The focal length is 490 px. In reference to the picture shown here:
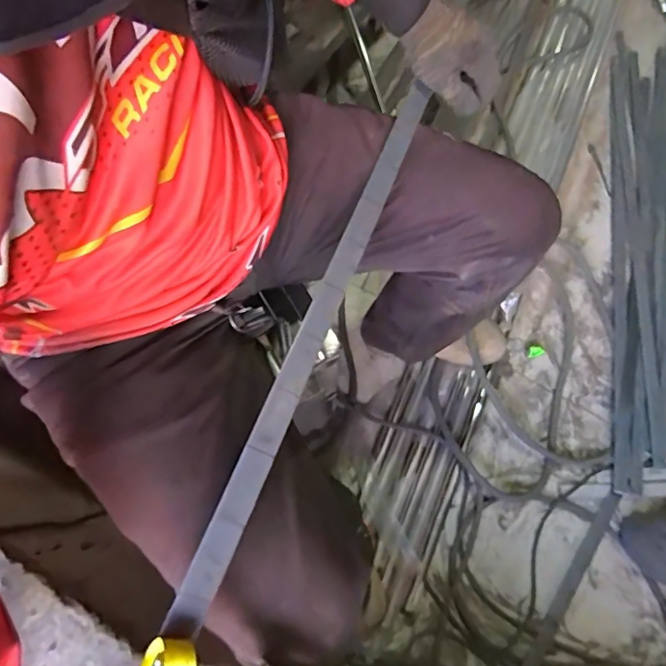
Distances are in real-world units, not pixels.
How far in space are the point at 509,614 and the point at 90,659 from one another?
63.3cm

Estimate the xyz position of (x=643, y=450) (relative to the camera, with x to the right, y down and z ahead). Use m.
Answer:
(0.562, 0.212, 0.866)

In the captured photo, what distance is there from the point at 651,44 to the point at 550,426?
3.445 feet

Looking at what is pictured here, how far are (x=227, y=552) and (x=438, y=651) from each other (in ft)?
2.02

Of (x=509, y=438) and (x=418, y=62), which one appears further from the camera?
(x=509, y=438)

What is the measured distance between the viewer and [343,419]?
907mm

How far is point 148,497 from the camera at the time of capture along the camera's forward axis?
371mm

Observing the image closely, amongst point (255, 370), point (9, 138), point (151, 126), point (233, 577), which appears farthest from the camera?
point (255, 370)

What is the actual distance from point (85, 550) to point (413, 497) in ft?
1.65

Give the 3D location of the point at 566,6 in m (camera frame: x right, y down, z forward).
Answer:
(0.613, -0.856, 1.236)

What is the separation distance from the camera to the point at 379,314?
0.82 metres

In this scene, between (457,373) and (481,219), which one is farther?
(457,373)

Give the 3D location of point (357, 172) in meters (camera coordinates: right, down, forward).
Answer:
(0.025, -0.159, 0.479)

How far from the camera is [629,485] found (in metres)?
0.85

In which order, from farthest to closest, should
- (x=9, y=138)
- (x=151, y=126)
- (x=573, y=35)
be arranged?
1. (x=573, y=35)
2. (x=151, y=126)
3. (x=9, y=138)

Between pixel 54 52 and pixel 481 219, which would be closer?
pixel 54 52

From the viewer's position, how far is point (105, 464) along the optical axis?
15.05 inches

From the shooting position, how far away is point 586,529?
840 millimetres

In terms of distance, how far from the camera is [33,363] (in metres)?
0.41

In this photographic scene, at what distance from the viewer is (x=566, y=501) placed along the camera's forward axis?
860 millimetres

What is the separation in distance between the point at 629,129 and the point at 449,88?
88.4cm

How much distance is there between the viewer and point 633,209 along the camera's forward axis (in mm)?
1040

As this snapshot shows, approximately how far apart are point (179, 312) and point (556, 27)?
132.4 cm
